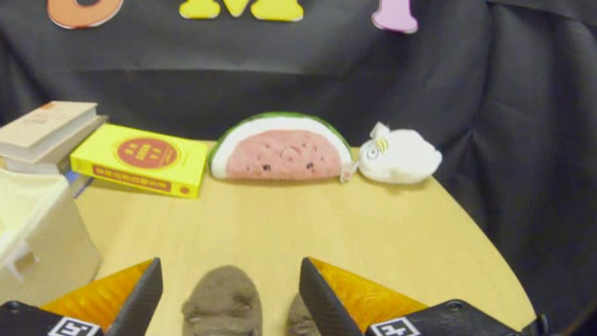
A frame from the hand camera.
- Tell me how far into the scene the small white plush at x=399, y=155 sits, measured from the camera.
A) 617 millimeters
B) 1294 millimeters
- A)
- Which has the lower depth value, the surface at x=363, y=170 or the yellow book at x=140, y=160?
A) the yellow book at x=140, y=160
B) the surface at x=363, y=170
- A)
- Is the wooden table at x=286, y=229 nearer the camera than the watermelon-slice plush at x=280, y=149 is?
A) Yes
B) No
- A)
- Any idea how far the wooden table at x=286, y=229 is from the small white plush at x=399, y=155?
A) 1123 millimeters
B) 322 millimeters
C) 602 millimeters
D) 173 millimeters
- B)
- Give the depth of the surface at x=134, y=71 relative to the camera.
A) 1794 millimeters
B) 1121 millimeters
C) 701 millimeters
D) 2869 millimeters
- C)
